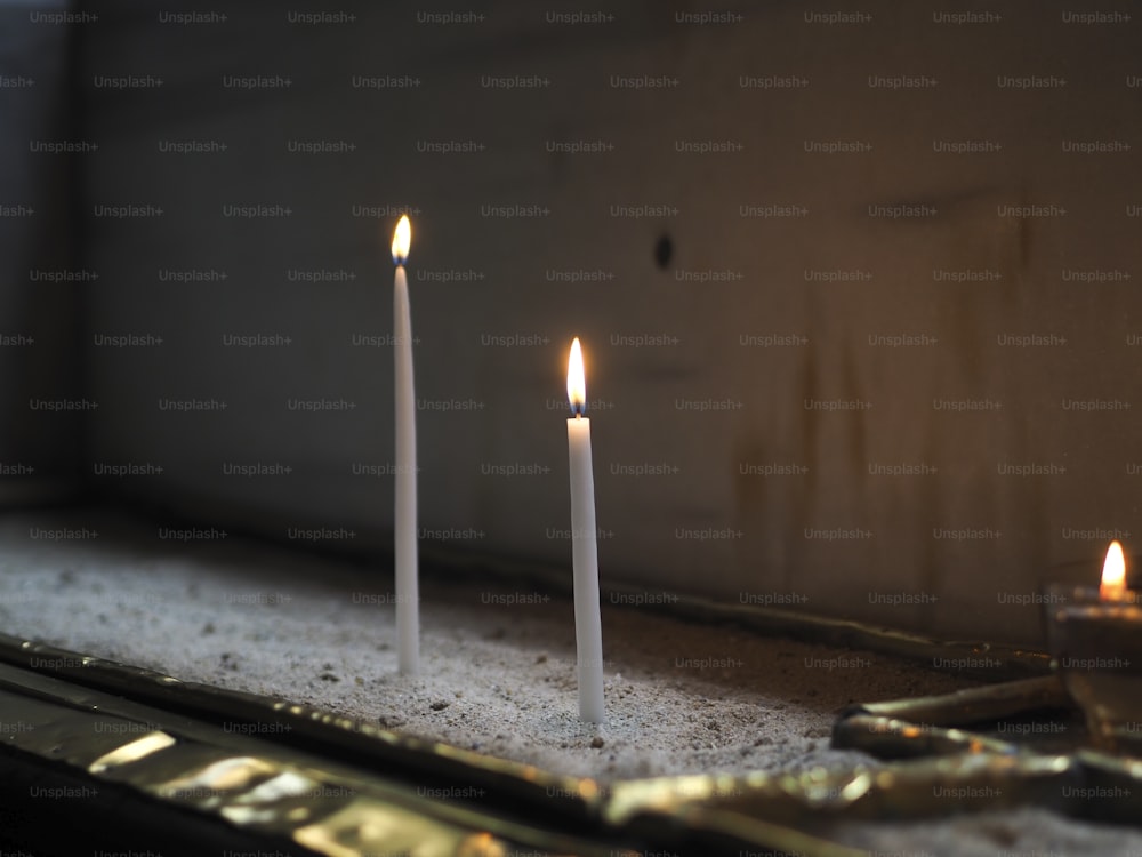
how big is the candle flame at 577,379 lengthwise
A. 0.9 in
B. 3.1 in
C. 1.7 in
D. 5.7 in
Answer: A. 0.9 in
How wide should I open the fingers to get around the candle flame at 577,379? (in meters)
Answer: 0.005 m
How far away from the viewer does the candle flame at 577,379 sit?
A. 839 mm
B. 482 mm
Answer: B. 482 mm
